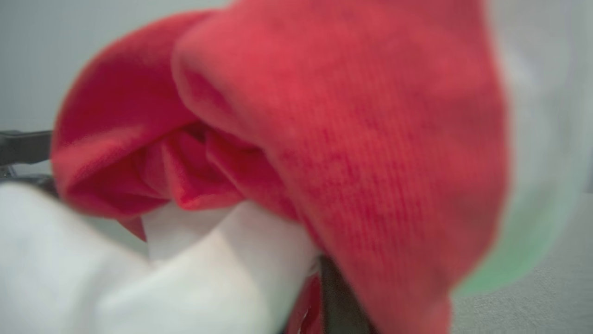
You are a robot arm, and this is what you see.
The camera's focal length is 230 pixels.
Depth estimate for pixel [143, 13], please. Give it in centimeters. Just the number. 47.8
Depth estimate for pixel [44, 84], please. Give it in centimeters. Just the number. 52.4
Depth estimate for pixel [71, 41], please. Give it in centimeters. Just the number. 48.7
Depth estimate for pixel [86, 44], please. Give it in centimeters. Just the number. 49.5
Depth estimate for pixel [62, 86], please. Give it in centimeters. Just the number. 53.3
